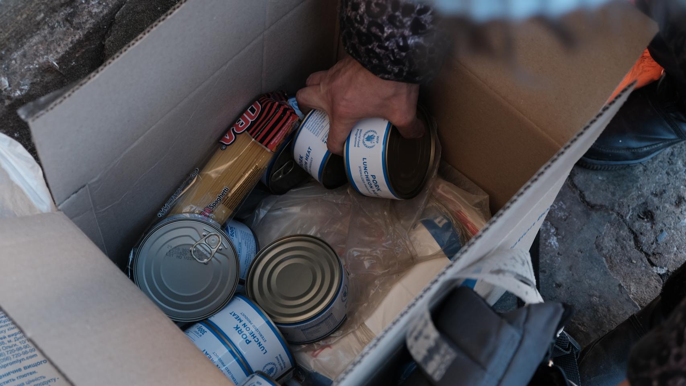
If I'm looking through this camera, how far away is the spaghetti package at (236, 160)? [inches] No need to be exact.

27 in

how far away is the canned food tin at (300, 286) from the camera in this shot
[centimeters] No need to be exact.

64 cm

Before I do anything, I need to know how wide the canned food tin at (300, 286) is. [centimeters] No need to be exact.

8 cm

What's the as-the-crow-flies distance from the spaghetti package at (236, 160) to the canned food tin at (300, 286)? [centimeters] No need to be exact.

13 cm

